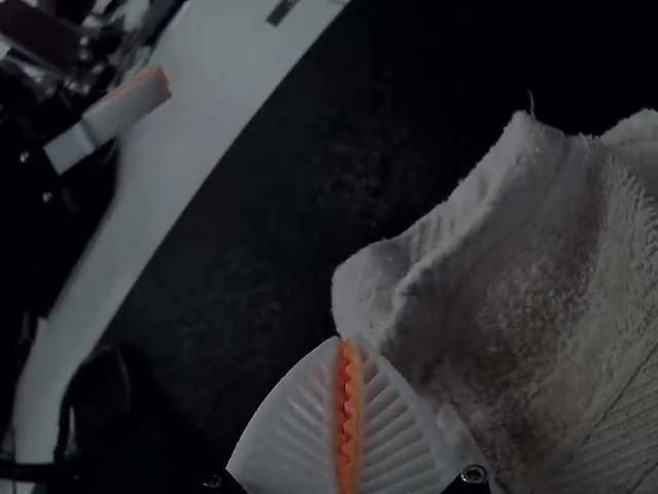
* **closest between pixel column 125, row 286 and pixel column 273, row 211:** pixel column 273, row 211
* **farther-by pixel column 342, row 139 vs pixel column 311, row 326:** 48 mm
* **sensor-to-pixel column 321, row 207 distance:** 305 mm
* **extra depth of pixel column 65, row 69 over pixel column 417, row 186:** 1210 mm
